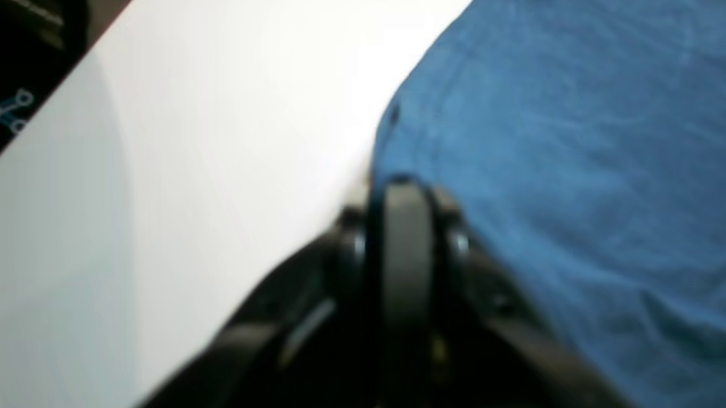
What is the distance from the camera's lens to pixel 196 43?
14.25 inches

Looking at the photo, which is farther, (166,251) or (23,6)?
(23,6)

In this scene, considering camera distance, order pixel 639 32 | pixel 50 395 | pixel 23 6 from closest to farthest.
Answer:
pixel 50 395
pixel 639 32
pixel 23 6

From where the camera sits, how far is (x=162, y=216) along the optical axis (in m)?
0.311

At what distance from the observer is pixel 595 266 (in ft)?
1.001

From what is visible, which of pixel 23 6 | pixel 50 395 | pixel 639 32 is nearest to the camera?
pixel 50 395

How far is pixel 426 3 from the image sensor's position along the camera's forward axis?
0.379 m

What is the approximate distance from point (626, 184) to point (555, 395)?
0.966 feet

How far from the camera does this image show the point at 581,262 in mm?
306

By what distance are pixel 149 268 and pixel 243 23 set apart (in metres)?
0.169

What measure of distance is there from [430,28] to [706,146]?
0.187m

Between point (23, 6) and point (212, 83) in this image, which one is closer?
point (212, 83)

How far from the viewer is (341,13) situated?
37.5cm

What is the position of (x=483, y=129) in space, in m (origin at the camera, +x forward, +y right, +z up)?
(0.337, 0.073, 0.044)

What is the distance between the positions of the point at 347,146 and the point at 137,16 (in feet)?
0.533

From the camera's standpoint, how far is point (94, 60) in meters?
0.355

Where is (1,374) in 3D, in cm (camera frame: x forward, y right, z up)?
(27.4, -17.8, -8.4)

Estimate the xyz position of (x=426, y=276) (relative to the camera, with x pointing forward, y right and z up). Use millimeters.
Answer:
(99, 11, -13)

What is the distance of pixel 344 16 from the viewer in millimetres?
373

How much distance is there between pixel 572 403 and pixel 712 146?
0.337m

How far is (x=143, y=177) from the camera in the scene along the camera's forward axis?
0.321 meters

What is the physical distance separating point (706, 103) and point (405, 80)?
0.190 metres
